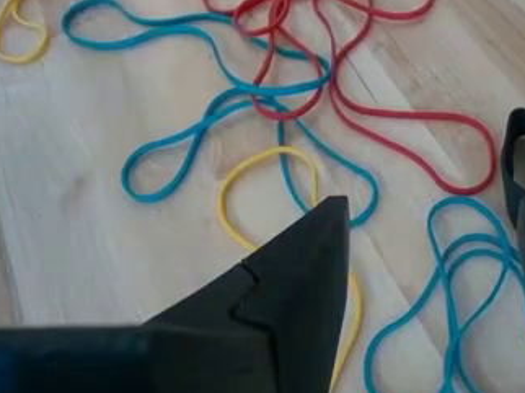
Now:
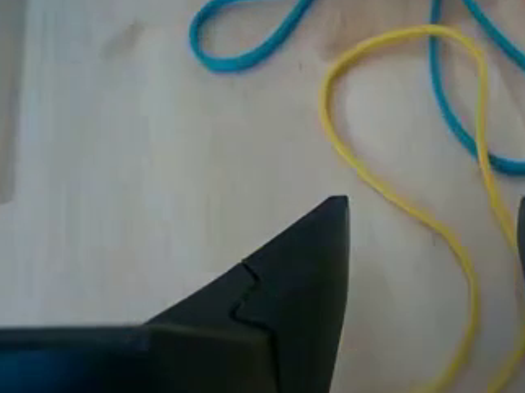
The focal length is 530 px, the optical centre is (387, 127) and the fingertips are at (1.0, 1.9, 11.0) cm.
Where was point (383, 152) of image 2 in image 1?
[264, 233]
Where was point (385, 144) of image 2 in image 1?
[265, 227]
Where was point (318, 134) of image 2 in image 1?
[222, 230]
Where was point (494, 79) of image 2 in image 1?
[322, 173]
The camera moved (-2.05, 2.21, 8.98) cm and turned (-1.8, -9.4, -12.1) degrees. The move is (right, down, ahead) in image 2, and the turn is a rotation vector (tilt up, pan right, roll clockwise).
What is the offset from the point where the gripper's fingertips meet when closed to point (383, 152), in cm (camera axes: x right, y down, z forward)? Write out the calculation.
Same point in image 1: (264, 233)
Lens distortion: small
Corrected for the turn = (264, 233) rotated by (1.8, 9.4, 12.1) degrees = (336, 195)
Disparity in x = 336 - 383 = -47 px
Pixels from centre = 336 - 387 = -51 px
Depth = (focal length · move right - pixels from centre · move ahead) / disparity = (530 · (-2.05) - (-51) · 8.98) / (-47) = (-1086.5 - (-457.98)) / (-47) = -628.52 / (-47) = 13.4 cm
Right of the camera = (x - centre x) · depth / focal length = (383 - 387) · 13.4 / 530 = -0.1 cm
Down from the camera = (y - centre y) · depth / focal length = (152 - 127) · 13.4 / 530 = 0.6 cm
From the fingertips = (right, down, depth) - fingertips = (-0.1, 0.6, 13.4) - (1.0, 1.9, 11.0) = (-1.1, -1.3, 2.4) cm
Between the fingers? no
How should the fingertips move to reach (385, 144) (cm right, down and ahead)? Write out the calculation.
Same point in image 1: (265, 227)
Lens distortion: small
Corrected for the turn = (265, 227) rotated by (1.8, 9.4, 12.1) degrees = (338, 190)
Disparity in x = 338 - 385 = -47 px
Pixels from centre = 338 - 387 = -49 px
Depth = (focal length · move right - pixels from centre · move ahead) / disparity = (530 · (-2.05) - (-49) · 8.98) / (-47) = (-1086.5 - (-440.02)) / (-47) = -646.48 / (-47) = 13.8 cm
Right of the camera = (x - centre x) · depth / focal length = (385 - 387) · 13.8 / 530 = -0.1 cm
Down from the camera = (y - centre y) · depth / focal length = (144 - 127) · 13.8 / 530 = 0.4 cm
From the fingertips = (right, down, depth) - fingertips = (-0.1, 0.4, 13.8) - (1.0, 1.9, 11.0) = (-1.1, -1.5, 2.8) cm
Between the fingers? no
